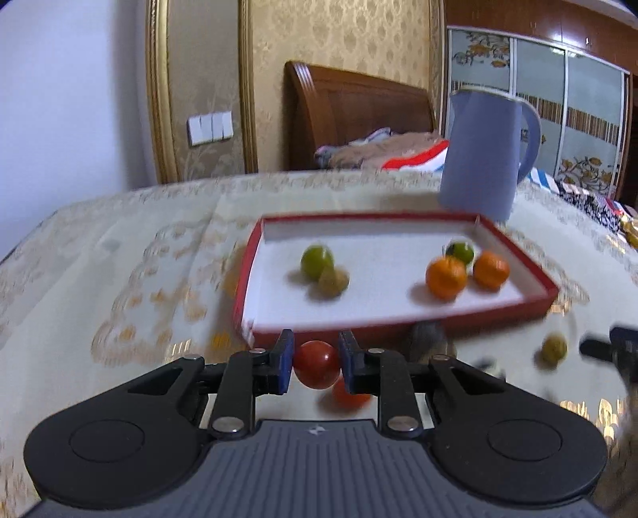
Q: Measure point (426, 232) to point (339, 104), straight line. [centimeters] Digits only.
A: 115.7
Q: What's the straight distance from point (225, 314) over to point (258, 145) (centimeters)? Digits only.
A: 101.5
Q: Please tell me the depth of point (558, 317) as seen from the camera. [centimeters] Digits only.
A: 24.7
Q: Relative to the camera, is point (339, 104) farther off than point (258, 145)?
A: Yes.
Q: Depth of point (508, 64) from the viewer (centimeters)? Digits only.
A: 227.0
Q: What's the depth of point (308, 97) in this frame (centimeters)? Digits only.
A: 111.1
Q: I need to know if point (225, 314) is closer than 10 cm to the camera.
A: No.
